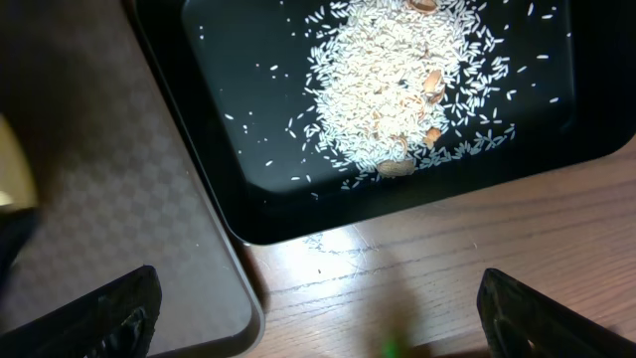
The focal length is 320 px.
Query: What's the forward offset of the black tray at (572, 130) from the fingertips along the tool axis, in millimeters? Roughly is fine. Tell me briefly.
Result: 158 mm in the pointing direction.
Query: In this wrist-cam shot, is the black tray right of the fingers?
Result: yes
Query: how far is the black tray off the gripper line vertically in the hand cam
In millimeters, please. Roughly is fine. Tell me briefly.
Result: Offset is 5 mm up.
